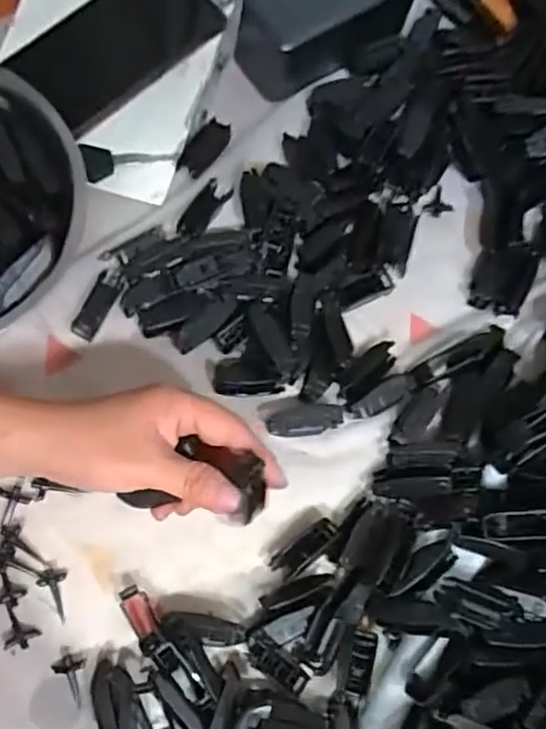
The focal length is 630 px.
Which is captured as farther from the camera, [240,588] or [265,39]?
[265,39]

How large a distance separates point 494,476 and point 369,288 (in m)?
0.15

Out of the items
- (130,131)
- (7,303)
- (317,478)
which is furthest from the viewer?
(130,131)

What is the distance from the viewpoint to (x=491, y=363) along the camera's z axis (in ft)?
1.46

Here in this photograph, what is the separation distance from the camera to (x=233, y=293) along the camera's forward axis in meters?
0.44

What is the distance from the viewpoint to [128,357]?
0.43 meters

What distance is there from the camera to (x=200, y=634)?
34.9 centimetres

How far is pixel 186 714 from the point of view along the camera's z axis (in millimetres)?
327

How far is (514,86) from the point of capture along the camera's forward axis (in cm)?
51.7

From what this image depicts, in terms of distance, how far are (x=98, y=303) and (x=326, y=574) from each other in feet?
0.75

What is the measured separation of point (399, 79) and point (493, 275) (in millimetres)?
156

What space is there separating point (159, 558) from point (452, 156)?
1.165 ft

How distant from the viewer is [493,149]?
509 mm

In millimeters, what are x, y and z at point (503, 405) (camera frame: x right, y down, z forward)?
(153, 32, 444)

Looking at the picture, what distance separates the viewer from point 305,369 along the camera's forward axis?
1.408ft

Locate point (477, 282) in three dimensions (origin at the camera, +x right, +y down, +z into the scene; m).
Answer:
(0.144, -0.053, 0.488)

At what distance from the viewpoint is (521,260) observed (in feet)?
1.59

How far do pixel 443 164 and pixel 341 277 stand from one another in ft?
0.39

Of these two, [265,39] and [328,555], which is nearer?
[328,555]

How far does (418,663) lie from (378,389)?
6.95 inches

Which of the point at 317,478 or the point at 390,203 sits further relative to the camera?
the point at 390,203

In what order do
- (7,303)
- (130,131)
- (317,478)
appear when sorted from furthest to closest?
(130,131) > (317,478) > (7,303)

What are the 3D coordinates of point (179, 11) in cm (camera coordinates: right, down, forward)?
(-7.2, -24.9, 51.5)
